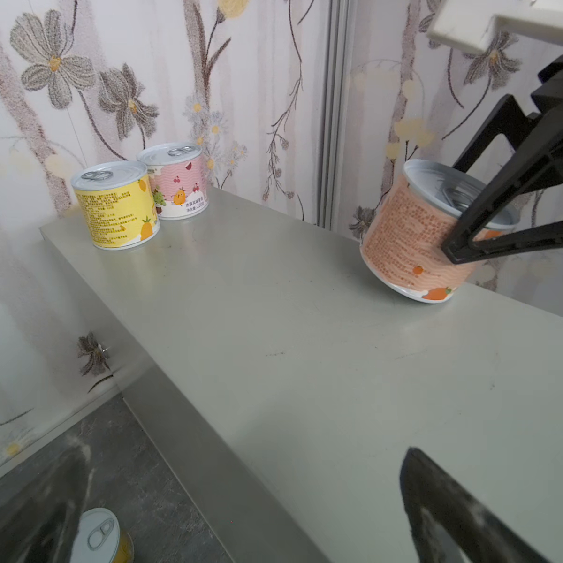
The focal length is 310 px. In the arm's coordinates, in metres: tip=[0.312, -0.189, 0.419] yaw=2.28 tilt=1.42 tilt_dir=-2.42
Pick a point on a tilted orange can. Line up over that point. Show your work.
Tilted orange can: pixel (401, 238)
Going straight down, the gripper lands at: (254, 541)
Error right in the image ≈ 0.105 m
Error up in the image ≈ 0.133 m
Image right, in the arm's axes = (cos(yaw), sin(yaw)) = (cos(2.28), sin(2.28)) = (-0.651, 0.759)
Image up, in the arm's axes = (-sin(yaw), cos(yaw)) = (-0.759, -0.651)
Move = error right × image right + error up × image up = 0.105 × (-0.651, 0.759) + 0.133 × (-0.759, -0.651) = (-0.169, -0.007) m
New position = tip + move = (0.312, -0.189) + (-0.169, -0.007) = (0.143, -0.196) m
Length of the move = √((-0.169)² + (-0.007)²) = 0.169 m
Lined up already (within 0.02 m)? 0.169 ≥ 0.02, so no
